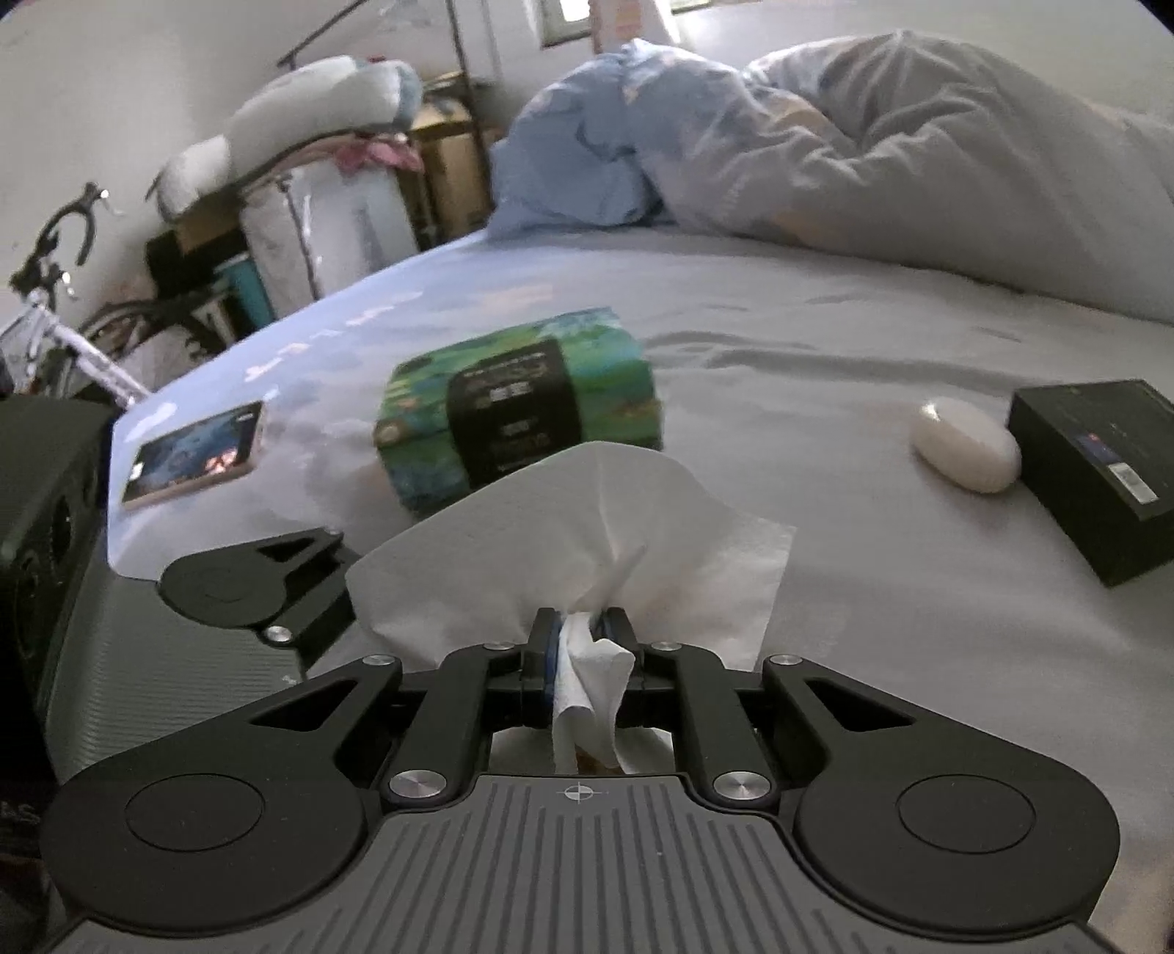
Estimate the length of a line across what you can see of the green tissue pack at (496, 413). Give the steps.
Real size ≈ 12.6 cm
Endpoints: (376, 447), (650, 370)
Apparent size = √((650 - 376)² + (447 - 370)²) = 285 px
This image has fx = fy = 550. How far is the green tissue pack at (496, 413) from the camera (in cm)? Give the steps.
Distance from the camera = focal length · real size / apparent size = 550 · 12.6 / 285 = 24.3 cm
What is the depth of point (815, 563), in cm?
18.9
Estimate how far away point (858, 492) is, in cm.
21.3
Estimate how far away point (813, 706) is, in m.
0.07
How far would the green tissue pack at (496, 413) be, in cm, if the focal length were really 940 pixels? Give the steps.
Distance from the camera = focal length · real size / apparent size = 940 · 12.6 / 285 = 41.6 cm
